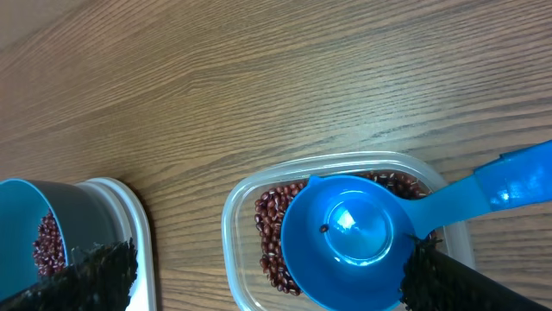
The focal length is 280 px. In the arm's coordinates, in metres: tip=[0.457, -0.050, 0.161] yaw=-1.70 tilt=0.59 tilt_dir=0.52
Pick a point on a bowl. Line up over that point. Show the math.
Bowl: pixel (294, 168)
Where the gripper would land: (333, 207)
Error right in the picture ~ -0.024 m
Error up in the picture ~ 0.027 m
Picture right, in the arm's axes = (cos(yaw), sin(yaw)) = (cos(-1.70), sin(-1.70)) = (-0.129, -0.992)
Picture up, in the arm's axes = (-sin(yaw), cos(yaw)) = (0.992, -0.129)
Move = error right * picture right + error up * picture up = -0.024 * (-0.129, -0.992) + 0.027 * (0.992, -0.129) = (0.030, 0.020) m
Target = tip + move = (0.457, -0.050) + (0.030, 0.020) = (0.487, -0.030) m
Distance to move = sqrt(0.030**2 + 0.020**2) = 0.036 m
Lined up to begin with (within 0.02 m)? 0.036 >= 0.02, so no
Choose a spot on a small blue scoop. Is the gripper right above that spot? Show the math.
Small blue scoop: pixel (349, 225)
Where the gripper would land: (333, 207)
Error right in the picture ~ 0.011 m
Error up in the picture ~ -0.013 m
Picture right, in the arm's axes = (cos(yaw), sin(yaw)) = (cos(-1.70), sin(-1.70)) = (-0.129, -0.992)
Picture up, in the arm's axes = (-sin(yaw), cos(yaw)) = (0.992, -0.129)
Move = error right * picture right + error up * picture up = 0.011 * (-0.129, -0.992) + (-0.013) * (0.992, -0.129) = (-0.014, -0.009) m
Target = tip + move = (0.457, -0.050) + (-0.014, -0.009) = (0.443, -0.059) m
Distance to move = sqrt((-0.014)**2 + (-0.009)**2) = 0.017 m
Lined up (within 0.02 m)? 0.017 < 0.02, so yes
